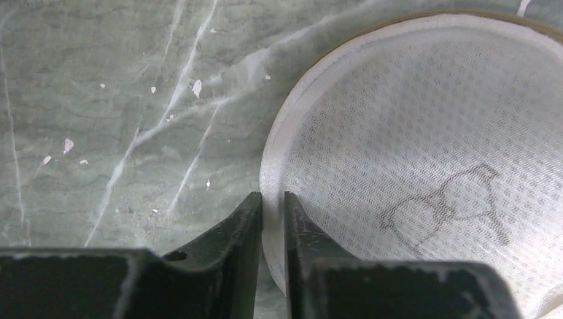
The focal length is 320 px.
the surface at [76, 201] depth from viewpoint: 6.0 inches.
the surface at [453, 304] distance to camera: 1.2 inches.
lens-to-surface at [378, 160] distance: 5.8 inches.
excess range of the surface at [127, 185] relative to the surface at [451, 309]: 4.8 inches.
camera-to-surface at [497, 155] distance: 5.6 inches.
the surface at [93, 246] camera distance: 6.2 inches.
